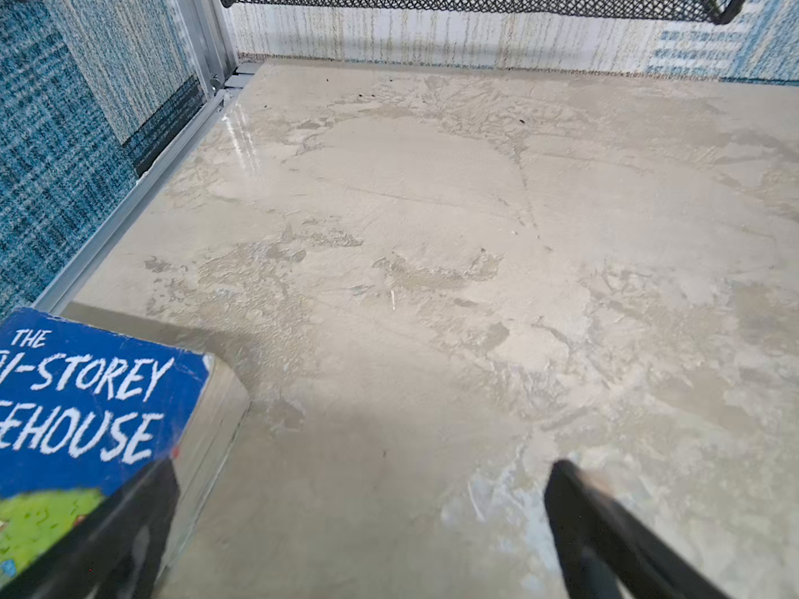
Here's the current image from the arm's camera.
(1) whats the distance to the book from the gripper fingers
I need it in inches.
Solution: 5.2 inches.
